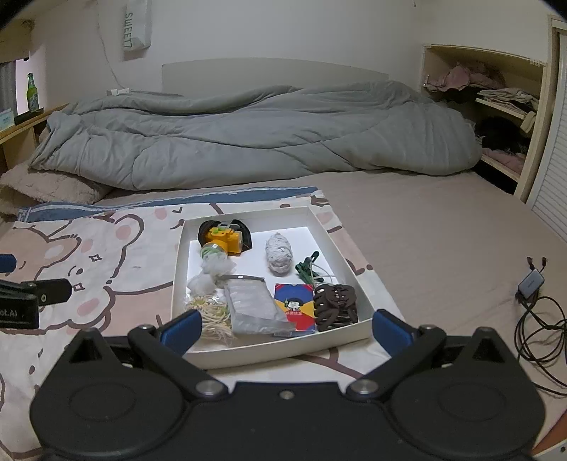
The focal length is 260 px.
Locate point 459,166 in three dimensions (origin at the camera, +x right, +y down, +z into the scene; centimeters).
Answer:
(73.5, -34.7, 93.5)

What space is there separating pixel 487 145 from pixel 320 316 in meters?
1.299

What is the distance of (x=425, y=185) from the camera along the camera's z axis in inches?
33.74

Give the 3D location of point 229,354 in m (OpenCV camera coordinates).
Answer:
(-0.075, 0.136, 0.307)

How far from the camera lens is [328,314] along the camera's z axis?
360mm

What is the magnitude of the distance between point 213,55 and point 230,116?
0.475 meters

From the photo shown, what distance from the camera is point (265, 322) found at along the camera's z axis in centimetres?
32.6

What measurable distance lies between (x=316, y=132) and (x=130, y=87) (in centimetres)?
98.2

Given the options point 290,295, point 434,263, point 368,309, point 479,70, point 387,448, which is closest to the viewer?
point 387,448

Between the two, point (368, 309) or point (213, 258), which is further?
point (213, 258)

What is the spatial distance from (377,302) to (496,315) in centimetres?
27.5

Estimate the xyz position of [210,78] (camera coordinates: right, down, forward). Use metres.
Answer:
(-0.378, -0.804, 1.039)

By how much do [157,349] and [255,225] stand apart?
20.13 inches

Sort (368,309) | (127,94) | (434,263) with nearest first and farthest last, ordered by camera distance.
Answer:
(368,309) < (434,263) < (127,94)

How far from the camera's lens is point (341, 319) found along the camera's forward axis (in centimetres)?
35.5

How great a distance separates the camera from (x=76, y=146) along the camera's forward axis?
1.937 ft

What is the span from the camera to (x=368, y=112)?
38.73 inches

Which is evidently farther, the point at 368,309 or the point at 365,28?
the point at 365,28

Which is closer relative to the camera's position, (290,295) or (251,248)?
(290,295)

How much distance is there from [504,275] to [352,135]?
662 mm

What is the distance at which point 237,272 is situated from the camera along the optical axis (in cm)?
47.4

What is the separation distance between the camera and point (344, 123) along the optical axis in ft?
2.847

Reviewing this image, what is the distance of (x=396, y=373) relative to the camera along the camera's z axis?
6.0 cm
